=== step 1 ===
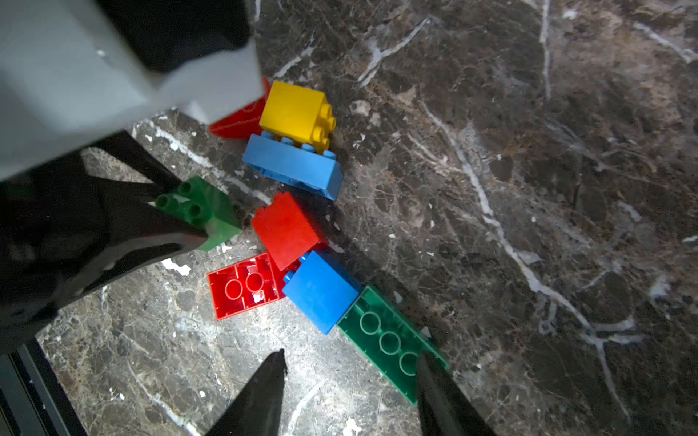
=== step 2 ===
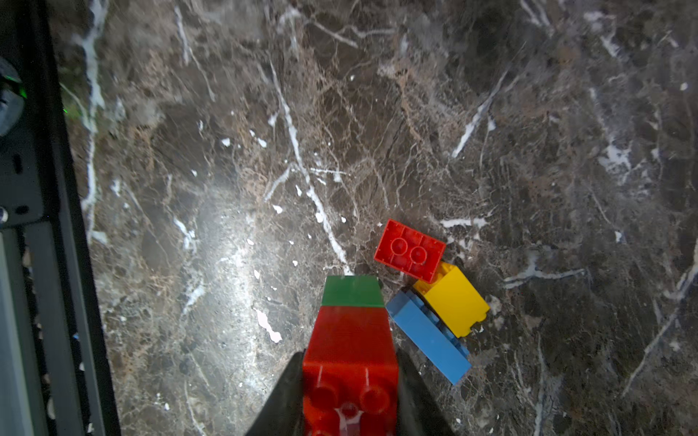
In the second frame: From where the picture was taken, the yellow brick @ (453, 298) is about 0.178 meters away.
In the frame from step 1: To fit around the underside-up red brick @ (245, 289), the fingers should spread 0.032 meters.
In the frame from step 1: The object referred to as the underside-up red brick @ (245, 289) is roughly 0.052 meters long.
